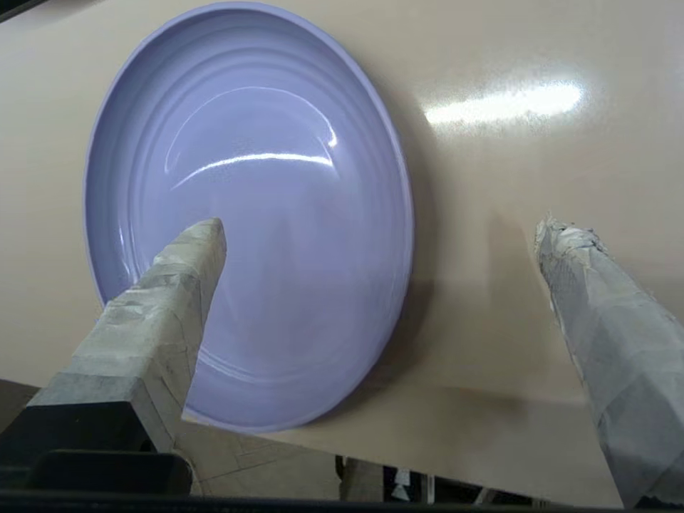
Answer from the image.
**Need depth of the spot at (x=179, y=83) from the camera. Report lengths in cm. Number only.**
24.2

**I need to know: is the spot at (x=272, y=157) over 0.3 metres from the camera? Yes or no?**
No.

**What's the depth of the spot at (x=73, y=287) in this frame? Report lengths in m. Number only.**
0.322

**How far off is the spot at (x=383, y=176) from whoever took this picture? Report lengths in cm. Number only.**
20.3

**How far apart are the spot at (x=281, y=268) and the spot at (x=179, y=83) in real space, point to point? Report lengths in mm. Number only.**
111

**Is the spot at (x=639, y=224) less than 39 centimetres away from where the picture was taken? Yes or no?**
Yes.

